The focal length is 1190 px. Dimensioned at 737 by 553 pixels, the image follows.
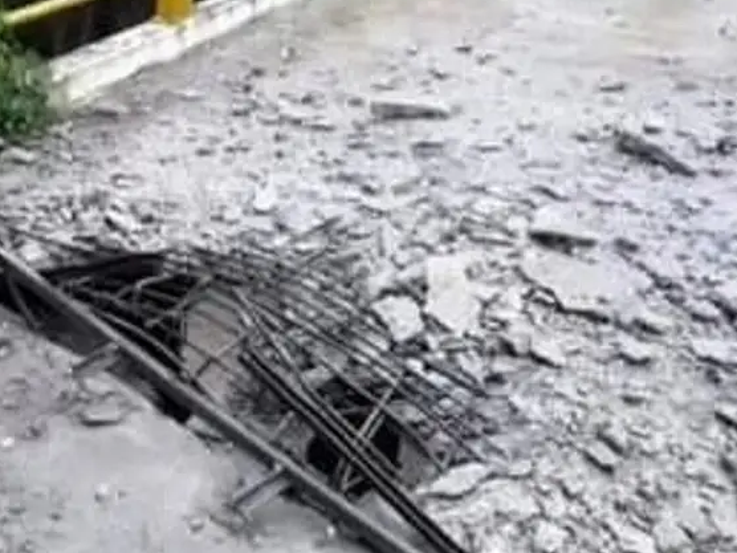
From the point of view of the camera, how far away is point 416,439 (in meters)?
3.17

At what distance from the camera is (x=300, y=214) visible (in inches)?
171

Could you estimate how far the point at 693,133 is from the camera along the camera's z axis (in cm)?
541

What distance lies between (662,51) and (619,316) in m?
3.67

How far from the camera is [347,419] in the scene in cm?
326

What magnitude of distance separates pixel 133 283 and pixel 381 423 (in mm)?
1018

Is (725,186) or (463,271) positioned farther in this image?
(725,186)

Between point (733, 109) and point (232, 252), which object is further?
point (733, 109)

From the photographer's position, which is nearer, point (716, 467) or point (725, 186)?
point (716, 467)

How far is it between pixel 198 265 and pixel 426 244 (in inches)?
31.9

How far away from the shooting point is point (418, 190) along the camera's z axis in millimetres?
4617

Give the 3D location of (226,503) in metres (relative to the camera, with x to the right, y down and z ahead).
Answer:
(-0.33, 0.53, 2.77)

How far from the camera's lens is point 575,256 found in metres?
4.10

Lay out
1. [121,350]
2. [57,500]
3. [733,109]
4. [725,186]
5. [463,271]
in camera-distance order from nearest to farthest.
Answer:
1. [57,500]
2. [121,350]
3. [463,271]
4. [725,186]
5. [733,109]

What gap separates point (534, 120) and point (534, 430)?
8.76 feet

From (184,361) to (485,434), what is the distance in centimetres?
89

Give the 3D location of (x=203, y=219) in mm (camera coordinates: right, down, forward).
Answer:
(-595, -205, 4240)

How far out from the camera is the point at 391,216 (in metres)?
4.38

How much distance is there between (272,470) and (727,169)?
287cm

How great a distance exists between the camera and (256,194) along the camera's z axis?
14.7 ft

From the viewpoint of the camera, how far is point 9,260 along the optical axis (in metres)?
3.59

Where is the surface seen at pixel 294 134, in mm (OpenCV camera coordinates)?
(-326, -628, 5223)

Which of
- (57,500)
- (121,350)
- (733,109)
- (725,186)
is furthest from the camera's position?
(733,109)
